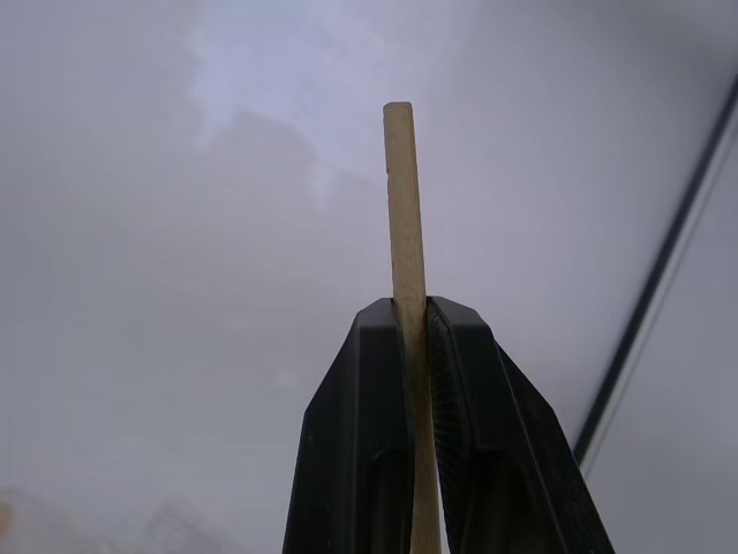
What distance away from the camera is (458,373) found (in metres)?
0.07

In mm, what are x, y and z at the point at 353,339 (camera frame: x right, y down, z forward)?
(-3, 10, 75)

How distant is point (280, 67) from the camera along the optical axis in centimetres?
41.9

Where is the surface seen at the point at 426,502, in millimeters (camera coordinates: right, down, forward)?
(11, 45, 91)

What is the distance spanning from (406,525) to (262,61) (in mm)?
438

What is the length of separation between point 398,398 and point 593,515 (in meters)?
0.03

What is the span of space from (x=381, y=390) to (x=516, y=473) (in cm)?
2.1

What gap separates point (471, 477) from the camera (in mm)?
61

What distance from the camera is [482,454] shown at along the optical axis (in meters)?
0.06

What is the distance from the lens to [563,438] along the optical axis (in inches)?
2.51

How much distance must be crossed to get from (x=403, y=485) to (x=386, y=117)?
0.267 feet

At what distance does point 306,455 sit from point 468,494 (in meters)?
0.02

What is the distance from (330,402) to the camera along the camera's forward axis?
68mm

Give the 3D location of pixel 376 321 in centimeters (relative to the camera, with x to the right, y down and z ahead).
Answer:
(0.1, 0.8, 8.0)

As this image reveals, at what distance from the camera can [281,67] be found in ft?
1.38

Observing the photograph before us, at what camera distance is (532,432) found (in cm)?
6.4

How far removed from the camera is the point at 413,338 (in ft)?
0.31
